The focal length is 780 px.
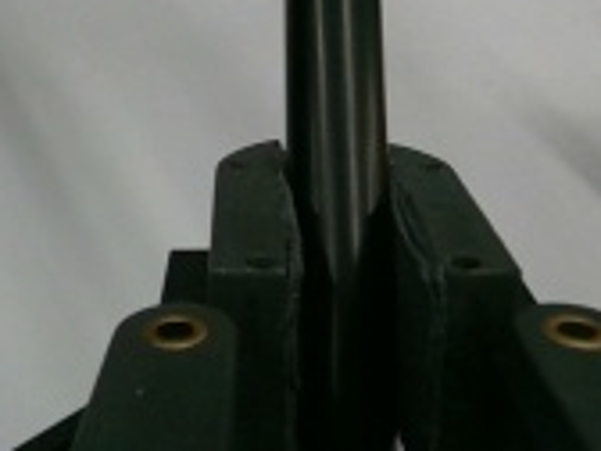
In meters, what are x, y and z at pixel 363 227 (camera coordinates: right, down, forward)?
(0.007, 0.000, 0.084)

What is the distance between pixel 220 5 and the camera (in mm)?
287

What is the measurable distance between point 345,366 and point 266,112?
0.183 m

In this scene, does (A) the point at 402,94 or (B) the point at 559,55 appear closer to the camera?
(A) the point at 402,94

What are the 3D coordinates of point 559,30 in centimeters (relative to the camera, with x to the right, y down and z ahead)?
(10.4, -7.9, 31.3)

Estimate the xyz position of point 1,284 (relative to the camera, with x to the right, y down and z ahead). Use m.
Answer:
(-0.079, 0.015, 0.202)

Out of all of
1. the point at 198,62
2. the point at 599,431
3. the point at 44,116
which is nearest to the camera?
the point at 599,431

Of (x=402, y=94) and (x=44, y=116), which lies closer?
(x=44, y=116)

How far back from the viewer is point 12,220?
8.46 inches

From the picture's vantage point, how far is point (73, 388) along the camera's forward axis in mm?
190

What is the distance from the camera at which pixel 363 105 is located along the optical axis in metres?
0.085

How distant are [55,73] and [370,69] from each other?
0.191 m

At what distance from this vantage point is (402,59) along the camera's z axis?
0.286m

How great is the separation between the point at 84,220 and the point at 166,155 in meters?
0.034

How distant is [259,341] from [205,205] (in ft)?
0.529

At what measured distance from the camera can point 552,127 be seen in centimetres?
27.8

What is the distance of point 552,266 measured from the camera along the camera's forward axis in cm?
23.9

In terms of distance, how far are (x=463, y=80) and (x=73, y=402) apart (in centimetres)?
17.8

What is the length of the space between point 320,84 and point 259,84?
7.26 inches

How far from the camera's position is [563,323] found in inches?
2.76

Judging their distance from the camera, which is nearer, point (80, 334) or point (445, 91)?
point (80, 334)

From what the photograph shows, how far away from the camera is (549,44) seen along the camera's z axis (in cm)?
30.6

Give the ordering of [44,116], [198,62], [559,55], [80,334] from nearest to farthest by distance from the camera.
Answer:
[80,334] → [44,116] → [198,62] → [559,55]
